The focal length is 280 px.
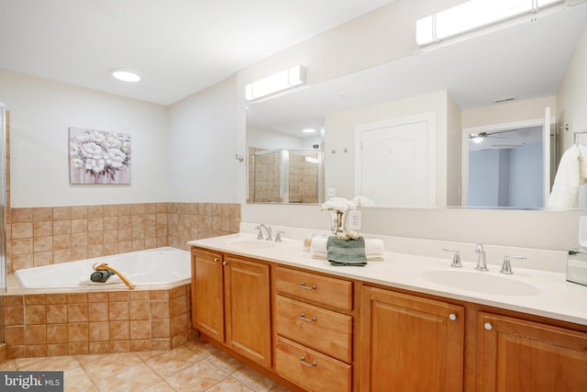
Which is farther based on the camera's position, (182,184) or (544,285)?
(182,184)

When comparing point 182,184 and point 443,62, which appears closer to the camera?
point 443,62

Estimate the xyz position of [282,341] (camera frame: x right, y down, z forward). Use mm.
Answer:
(-66, 842, 1604)

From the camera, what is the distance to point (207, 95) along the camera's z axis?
10.0ft

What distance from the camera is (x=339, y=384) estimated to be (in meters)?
1.36

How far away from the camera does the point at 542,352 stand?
35.9 inches

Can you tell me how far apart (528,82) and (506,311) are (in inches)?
43.2

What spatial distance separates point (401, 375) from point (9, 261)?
10.9 feet

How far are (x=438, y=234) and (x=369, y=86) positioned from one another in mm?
1023

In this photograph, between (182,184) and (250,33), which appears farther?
(182,184)

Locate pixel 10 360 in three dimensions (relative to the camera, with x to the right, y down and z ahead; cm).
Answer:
(-207, 120, 203)

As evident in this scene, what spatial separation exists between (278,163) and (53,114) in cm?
234

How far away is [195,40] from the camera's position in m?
2.09

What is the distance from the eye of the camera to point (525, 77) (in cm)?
135

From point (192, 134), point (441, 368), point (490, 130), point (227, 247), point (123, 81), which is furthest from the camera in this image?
point (192, 134)

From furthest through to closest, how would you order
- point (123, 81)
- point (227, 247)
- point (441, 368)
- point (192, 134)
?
point (192, 134) > point (123, 81) > point (227, 247) > point (441, 368)

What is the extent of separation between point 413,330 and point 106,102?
11.8 ft

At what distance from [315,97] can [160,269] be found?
263cm

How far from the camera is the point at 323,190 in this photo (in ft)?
6.72

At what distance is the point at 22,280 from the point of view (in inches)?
91.6

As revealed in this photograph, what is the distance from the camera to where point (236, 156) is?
271cm

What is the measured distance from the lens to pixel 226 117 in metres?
2.85

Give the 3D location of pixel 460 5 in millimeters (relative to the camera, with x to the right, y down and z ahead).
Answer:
(877, -995, 1455)
